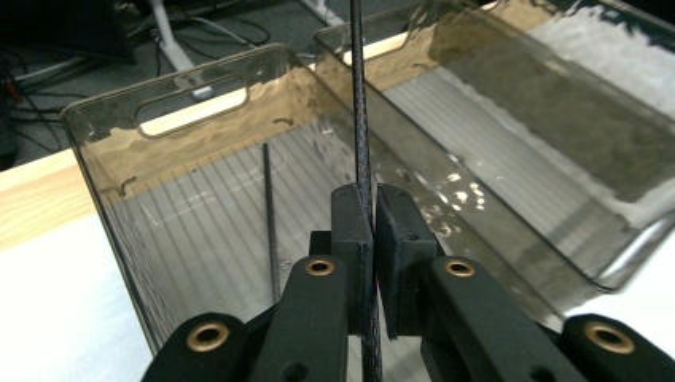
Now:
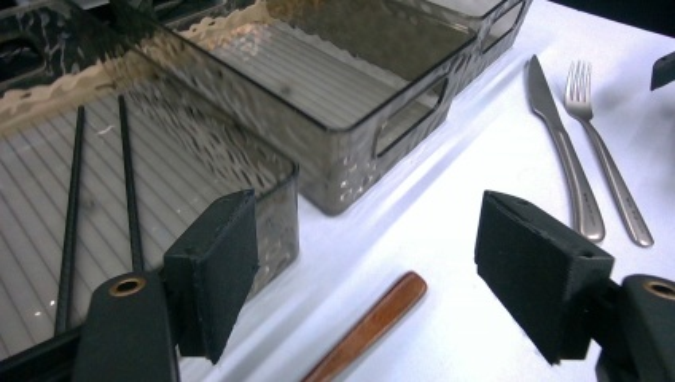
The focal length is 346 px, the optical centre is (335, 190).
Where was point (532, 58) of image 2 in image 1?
out of view
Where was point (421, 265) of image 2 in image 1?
out of view
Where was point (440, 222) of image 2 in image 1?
hidden
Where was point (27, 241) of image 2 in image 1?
[233, 293]
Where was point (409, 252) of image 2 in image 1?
out of view
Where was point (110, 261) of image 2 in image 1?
hidden
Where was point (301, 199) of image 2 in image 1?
hidden
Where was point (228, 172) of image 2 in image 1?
hidden
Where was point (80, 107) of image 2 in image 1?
[264, 144]
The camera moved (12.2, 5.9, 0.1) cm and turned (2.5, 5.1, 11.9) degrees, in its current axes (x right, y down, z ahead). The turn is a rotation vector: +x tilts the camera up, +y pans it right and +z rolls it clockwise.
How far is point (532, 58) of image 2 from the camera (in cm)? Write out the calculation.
Same point in image 1: out of view, so can't triangulate
Estimated depth ≈ 35.9 cm
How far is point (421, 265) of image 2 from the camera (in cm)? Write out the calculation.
Same point in image 1: out of view, so can't triangulate
Estimated depth ≈ 21.3 cm
